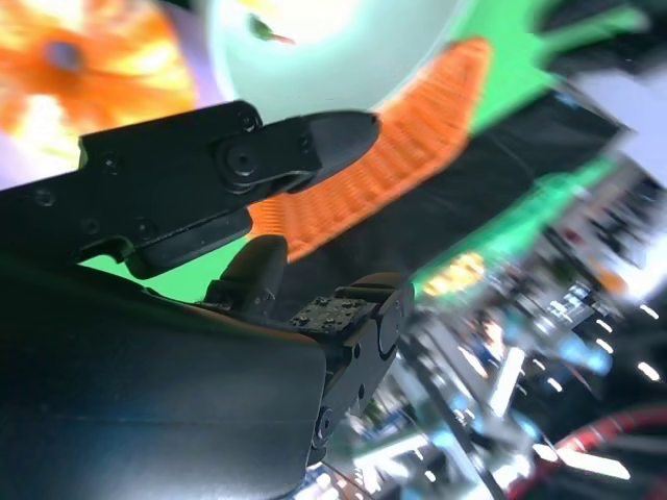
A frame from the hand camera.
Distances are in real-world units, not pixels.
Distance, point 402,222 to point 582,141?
504mm.
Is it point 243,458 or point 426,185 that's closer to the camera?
Point 243,458.
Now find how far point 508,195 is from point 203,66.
909mm.
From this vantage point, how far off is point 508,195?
1041mm.
